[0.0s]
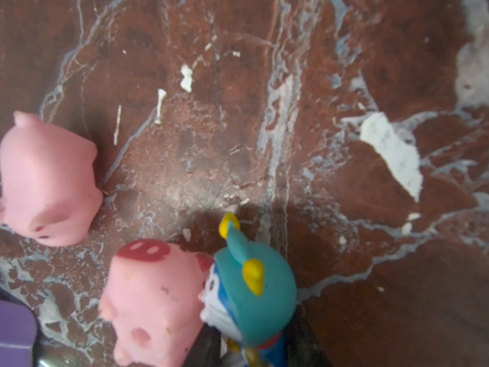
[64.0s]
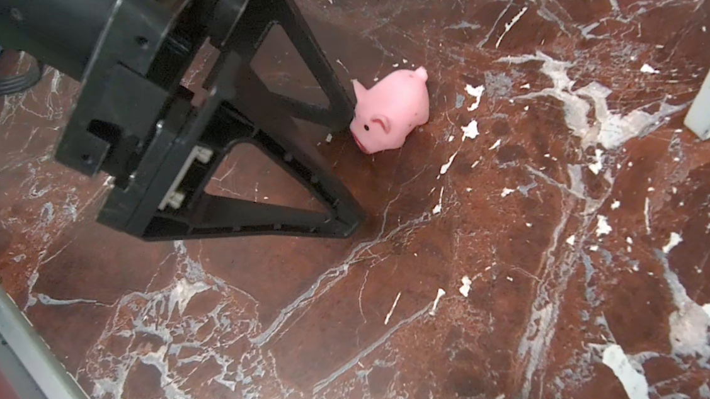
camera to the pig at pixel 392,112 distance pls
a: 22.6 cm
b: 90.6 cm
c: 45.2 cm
a
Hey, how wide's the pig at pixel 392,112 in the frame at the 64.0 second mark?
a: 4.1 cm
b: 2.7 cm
a
